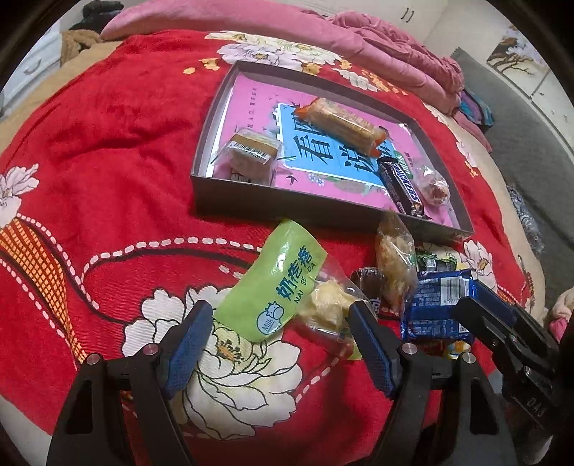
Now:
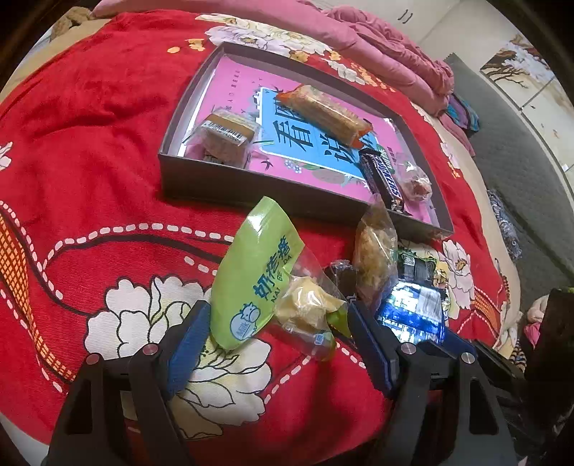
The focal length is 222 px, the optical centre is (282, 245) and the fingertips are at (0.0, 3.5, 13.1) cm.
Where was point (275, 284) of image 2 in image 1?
[297, 286]
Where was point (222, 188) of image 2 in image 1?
[252, 204]
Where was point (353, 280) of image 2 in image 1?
[378, 285]
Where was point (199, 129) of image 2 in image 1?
[226, 150]
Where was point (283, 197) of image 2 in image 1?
[307, 210]
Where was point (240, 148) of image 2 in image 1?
[265, 166]
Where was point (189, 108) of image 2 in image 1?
[212, 128]
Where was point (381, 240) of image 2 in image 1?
[398, 246]
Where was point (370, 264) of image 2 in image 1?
[392, 270]
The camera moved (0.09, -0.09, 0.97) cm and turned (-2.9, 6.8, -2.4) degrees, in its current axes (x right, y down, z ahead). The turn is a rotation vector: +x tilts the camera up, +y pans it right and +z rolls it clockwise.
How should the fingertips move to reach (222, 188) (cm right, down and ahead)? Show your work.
Match in image 1: (252, 204)
Lens distortion: small
With the camera's turn undone = (252, 204) rotated by (2.9, -6.8, 2.4) degrees = (226, 189)
Disparity in x = 226 - 222 = 4 px, too small to triangulate
Estimated depth ~ 12.4 cm
Right of the camera ~ -3.5 cm
Down from the camera ~ -3.4 cm
From the fingertips = (right, down, depth) - fingertips = (-3.5, -3.4, 12.4) - (0.0, 3.5, 13.1) = (-3.5, -6.9, -0.7) cm
Would the fingertips close on that exact spot? no
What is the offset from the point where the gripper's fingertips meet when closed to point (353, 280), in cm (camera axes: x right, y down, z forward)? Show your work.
Match in image 1: (378, 285)
Lens distortion: small
With the camera's turn undone = (378, 285) rotated by (2.9, -6.8, 2.4) degrees = (346, 275)
Disparity in x = 346 - 353 = -7 px, too small to triangulate
Estimated depth ~ 13.5 cm
Right of the camera ~ 4.5 cm
Down from the camera ~ 2.2 cm
From the fingertips = (right, down, depth) - fingertips = (4.5, 2.2, 13.5) - (0.0, 3.5, 13.1) = (4.5, -1.3, 0.4) cm
Would the fingertips close on that exact spot? maybe
